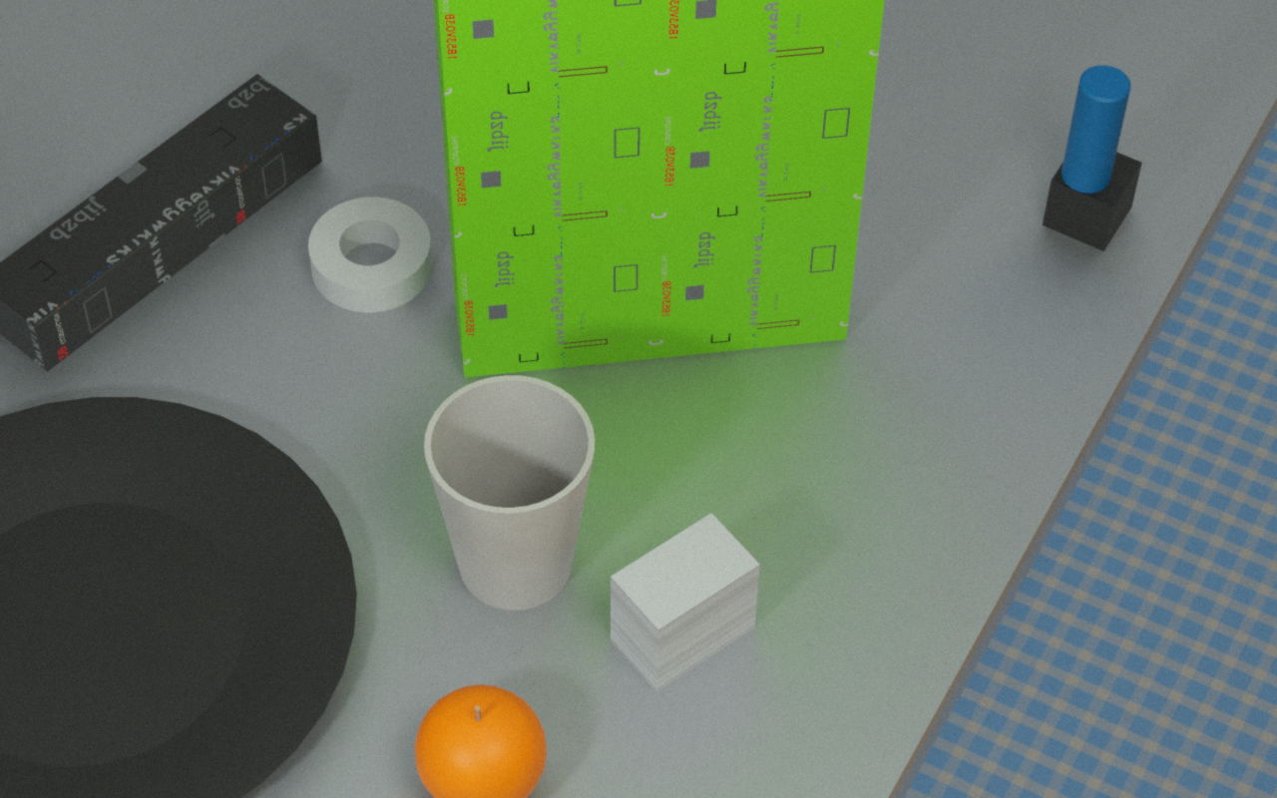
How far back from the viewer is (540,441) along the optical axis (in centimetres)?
130.9

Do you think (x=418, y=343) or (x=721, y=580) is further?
(x=418, y=343)

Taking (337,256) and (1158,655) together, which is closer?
(337,256)

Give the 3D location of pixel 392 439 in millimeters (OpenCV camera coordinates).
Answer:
(-126, 21, 1386)

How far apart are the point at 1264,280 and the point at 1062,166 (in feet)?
2.866

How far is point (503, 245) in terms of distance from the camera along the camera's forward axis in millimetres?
1330

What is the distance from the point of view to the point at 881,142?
59.55 inches

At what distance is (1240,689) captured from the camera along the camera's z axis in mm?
2034

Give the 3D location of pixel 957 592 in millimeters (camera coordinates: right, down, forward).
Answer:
(157, 95, 1333)

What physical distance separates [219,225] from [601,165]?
26.5 centimetres

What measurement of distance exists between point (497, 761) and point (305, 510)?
191mm

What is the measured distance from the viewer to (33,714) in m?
1.282

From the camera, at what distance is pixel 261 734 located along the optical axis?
1.265 meters

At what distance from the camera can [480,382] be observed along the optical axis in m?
1.282

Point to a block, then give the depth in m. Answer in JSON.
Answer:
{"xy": [683, 601], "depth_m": 1.262}

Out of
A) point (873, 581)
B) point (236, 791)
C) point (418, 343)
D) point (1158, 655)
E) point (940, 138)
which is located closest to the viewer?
point (236, 791)

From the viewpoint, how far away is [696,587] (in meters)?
1.267

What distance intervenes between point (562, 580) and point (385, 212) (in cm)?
24.9
